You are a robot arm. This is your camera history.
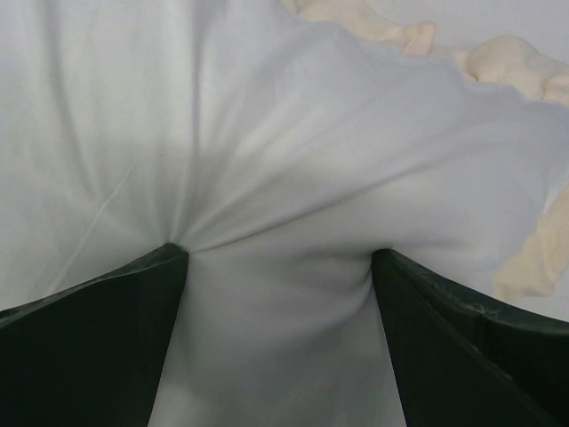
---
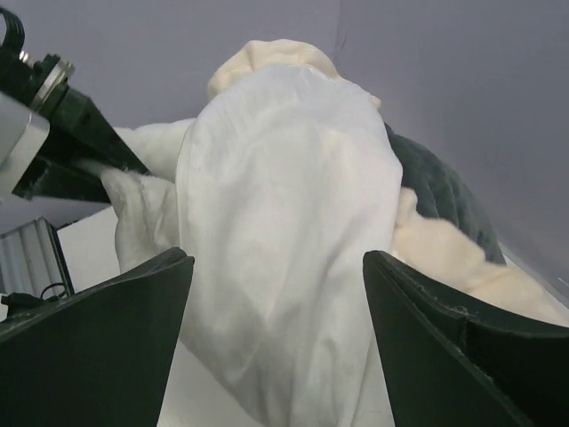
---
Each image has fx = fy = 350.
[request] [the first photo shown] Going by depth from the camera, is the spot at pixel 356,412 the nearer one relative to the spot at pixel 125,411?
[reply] no
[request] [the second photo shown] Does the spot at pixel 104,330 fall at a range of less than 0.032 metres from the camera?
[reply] no
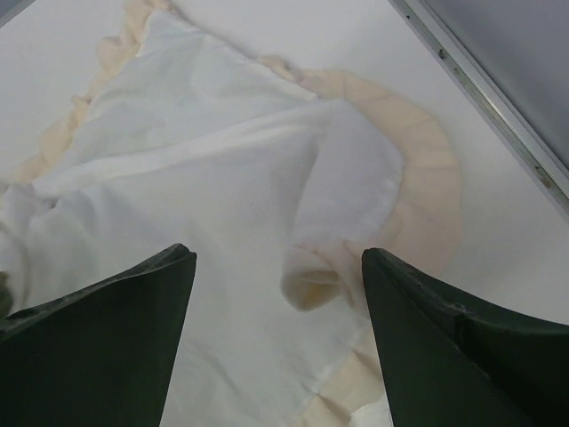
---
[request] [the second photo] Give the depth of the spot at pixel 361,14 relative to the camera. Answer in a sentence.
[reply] The camera's distance to the spot at pixel 361,14 comes out to 0.704 metres.
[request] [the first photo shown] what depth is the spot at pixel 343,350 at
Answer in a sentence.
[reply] The camera is separated from the spot at pixel 343,350 by 0.142 metres.
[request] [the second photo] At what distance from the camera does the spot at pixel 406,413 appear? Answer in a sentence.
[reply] The depth at the spot at pixel 406,413 is 0.100 metres.
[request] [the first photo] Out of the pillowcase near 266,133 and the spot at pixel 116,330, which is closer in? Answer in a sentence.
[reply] Of the pillowcase near 266,133 and the spot at pixel 116,330, the shallower in depth is the spot at pixel 116,330.
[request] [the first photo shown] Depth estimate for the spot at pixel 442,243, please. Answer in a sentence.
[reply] The depth at the spot at pixel 442,243 is 0.140 metres.
